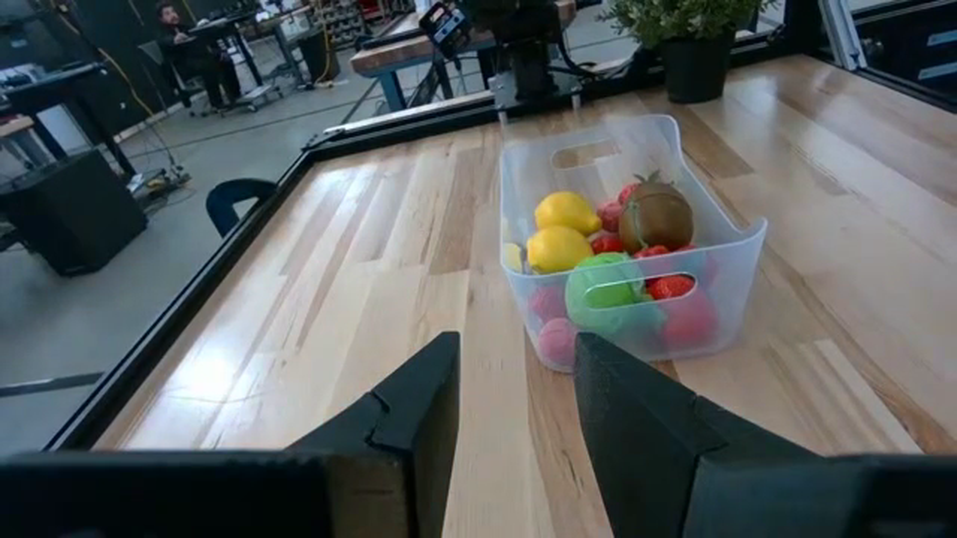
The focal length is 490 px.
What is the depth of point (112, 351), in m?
2.037
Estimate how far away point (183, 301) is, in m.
0.455
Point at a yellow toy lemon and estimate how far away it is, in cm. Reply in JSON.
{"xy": [562, 209], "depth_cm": 37.3}
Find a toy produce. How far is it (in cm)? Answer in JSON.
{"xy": [557, 247], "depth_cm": 34.3}
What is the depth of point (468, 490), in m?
0.248
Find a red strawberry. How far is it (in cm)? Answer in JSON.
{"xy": [669, 286], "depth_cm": 25.8}
